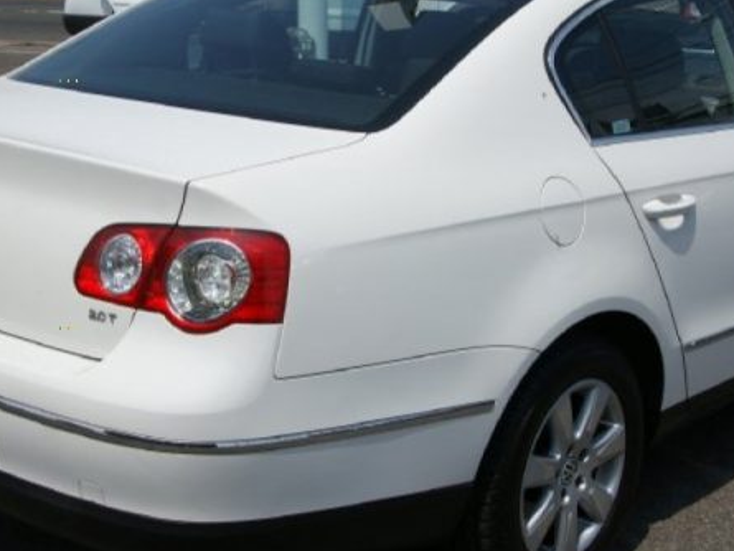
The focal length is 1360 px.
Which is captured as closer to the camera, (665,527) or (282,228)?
(282,228)

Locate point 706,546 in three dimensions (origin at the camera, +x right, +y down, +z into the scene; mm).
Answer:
(981, 783, 3937)

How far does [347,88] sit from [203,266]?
829mm

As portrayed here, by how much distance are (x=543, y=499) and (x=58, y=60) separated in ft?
6.25

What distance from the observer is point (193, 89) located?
3.56 metres

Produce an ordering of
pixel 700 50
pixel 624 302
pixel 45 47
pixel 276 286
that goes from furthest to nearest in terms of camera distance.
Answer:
pixel 45 47
pixel 700 50
pixel 624 302
pixel 276 286

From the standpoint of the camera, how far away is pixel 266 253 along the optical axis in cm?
283

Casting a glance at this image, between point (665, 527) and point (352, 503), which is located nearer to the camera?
point (352, 503)

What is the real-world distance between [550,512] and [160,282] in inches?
49.1

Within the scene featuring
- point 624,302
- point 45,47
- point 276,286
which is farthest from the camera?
point 45,47

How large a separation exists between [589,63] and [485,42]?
37 centimetres

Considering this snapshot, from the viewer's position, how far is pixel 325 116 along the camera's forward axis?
10.8ft

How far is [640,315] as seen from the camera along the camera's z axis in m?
3.59

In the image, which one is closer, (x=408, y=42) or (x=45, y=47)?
(x=408, y=42)

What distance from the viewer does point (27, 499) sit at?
9.91 feet

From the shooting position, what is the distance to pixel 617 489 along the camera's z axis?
12.2ft

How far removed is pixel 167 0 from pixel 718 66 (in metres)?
1.73

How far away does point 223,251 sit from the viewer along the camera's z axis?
2831 millimetres

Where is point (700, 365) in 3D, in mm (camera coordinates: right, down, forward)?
(961, 259, 3923)

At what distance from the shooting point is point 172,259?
2.85 m

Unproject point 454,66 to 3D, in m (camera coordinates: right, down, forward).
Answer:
(0.22, -0.52, 3.39)

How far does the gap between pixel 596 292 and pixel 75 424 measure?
132cm

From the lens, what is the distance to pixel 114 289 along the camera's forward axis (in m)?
2.92
